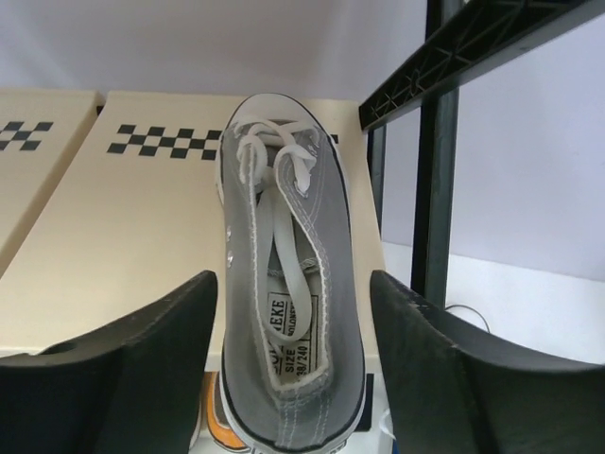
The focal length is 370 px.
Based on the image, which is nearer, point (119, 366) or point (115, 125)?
point (119, 366)

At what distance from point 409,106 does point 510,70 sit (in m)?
0.18

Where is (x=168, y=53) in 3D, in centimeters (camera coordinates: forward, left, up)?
(37.7, 13.7, 18.1)

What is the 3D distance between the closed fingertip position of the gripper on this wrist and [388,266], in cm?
37.9

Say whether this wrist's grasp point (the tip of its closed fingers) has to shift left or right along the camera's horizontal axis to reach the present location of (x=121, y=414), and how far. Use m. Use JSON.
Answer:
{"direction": "left", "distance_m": 0.030}

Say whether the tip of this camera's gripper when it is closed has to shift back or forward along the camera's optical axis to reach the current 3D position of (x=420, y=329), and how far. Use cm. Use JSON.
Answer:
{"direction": "back", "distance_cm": 5.8}

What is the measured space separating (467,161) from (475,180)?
0.03 m

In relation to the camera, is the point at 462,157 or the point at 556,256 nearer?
the point at 462,157

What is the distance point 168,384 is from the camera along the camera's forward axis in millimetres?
93

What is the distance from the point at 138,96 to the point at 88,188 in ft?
0.39

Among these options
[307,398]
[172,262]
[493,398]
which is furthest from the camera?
[172,262]

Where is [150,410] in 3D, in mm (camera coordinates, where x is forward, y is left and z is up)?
(82, 34, -40)

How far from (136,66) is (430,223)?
35.9cm

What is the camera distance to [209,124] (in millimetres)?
316

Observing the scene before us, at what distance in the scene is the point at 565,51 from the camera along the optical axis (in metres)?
0.30

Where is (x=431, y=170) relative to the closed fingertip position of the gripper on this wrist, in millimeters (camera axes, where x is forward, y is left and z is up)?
(48, -73, 52)

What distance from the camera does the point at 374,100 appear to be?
11.26 inches

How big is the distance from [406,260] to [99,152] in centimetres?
39.3

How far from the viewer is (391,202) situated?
47.5 centimetres

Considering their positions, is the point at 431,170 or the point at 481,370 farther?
the point at 431,170

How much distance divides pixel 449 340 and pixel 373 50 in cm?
32.5

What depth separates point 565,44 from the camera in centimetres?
30.1

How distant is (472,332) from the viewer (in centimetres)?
8.7

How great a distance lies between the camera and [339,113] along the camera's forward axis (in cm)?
33.3

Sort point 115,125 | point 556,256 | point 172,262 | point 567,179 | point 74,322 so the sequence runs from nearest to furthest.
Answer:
1. point 74,322
2. point 172,262
3. point 115,125
4. point 567,179
5. point 556,256

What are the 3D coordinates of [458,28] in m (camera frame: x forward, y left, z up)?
(0.155, -0.066, 0.085)

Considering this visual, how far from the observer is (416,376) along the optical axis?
0.09 m
